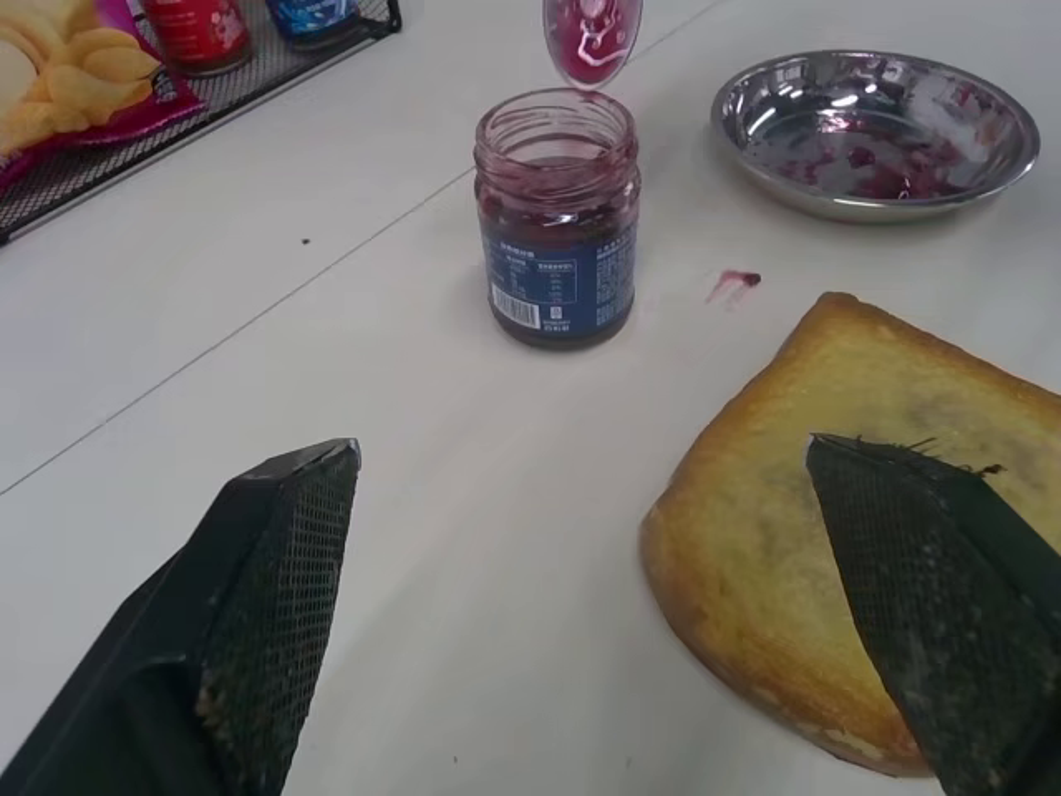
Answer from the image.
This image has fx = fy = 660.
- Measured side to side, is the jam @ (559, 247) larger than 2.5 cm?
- Yes
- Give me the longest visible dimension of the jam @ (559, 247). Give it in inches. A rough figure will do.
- ~3 in
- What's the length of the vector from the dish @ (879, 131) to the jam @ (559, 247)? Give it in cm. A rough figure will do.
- ~23 cm
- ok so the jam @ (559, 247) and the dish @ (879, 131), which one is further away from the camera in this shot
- The dish
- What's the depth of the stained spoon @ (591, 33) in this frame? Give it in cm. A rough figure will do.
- ~21 cm
